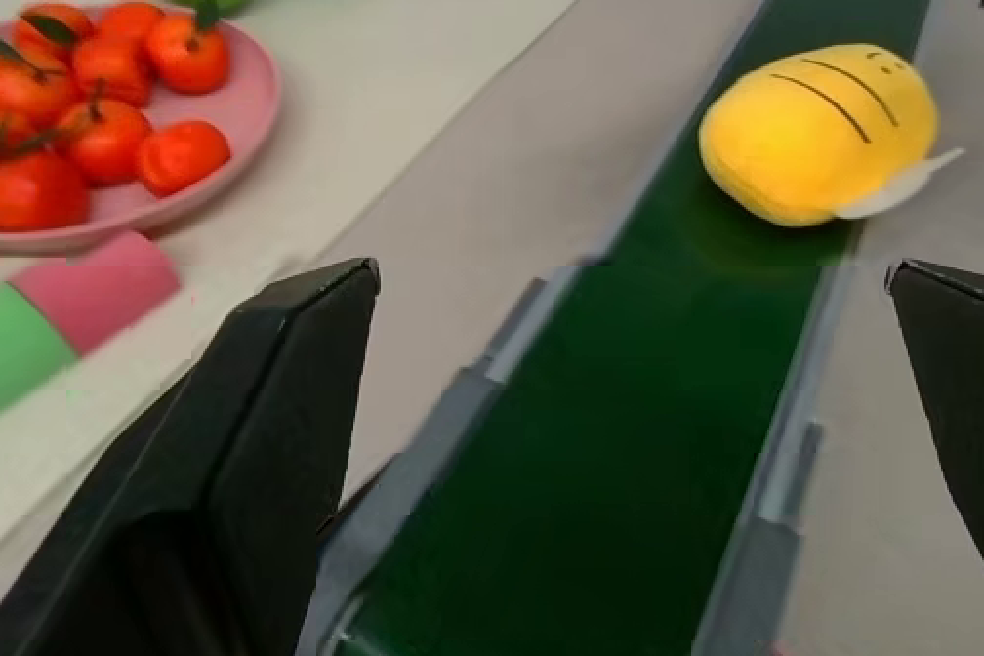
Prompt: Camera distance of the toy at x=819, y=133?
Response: 280 millimeters.

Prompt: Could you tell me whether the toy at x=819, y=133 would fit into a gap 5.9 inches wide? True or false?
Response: True.

